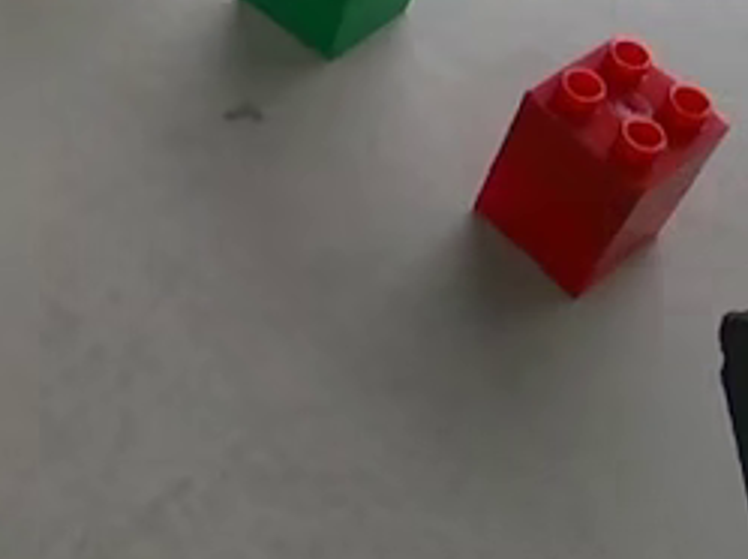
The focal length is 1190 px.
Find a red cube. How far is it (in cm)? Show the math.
Pixel: (608, 142)
Edges: (519, 244), (669, 76)
Size in the image = sqrt((669 - 519)^2 + (244 - 76)^2) = 225 px
Real size ≈ 4.5 cm
Depth = focal length * real size / size in the image = 1190 * 4.5 / 225 = 23.8 cm
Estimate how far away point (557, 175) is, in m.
0.234
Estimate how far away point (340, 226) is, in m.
0.253
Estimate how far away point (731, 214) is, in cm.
26.5
